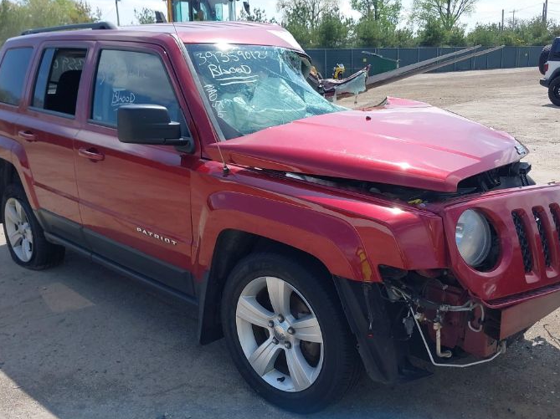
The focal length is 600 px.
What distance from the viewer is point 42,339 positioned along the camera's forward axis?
4140 mm

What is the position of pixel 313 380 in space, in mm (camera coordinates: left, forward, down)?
(-169, 3010, 862)

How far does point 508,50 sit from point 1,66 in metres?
54.5

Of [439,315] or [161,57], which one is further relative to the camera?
[161,57]

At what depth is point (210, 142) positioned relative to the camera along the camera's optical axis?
334 centimetres

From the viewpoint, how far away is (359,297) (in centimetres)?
267

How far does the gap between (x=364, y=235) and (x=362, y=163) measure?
420 mm

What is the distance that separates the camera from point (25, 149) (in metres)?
4.93

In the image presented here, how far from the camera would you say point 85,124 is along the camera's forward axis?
4.19 m

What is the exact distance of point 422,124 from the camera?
3.51m

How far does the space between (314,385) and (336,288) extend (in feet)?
1.82

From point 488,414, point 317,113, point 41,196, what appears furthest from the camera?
point 41,196

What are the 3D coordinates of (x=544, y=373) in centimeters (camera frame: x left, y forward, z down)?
(-151, 340, 94)

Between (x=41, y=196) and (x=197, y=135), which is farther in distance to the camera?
(x=41, y=196)

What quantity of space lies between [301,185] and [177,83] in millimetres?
1112

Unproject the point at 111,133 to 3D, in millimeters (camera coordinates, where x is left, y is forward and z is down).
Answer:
(1114, 3956, -504)

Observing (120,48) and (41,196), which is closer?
(120,48)

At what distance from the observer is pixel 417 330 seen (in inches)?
108

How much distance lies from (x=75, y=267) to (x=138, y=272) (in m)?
1.73

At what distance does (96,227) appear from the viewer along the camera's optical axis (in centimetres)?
428

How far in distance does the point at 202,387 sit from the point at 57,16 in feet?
159

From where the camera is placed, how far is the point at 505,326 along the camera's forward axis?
2.57 meters

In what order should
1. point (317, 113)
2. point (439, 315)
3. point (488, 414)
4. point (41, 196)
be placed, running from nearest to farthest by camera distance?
point (439, 315), point (488, 414), point (317, 113), point (41, 196)
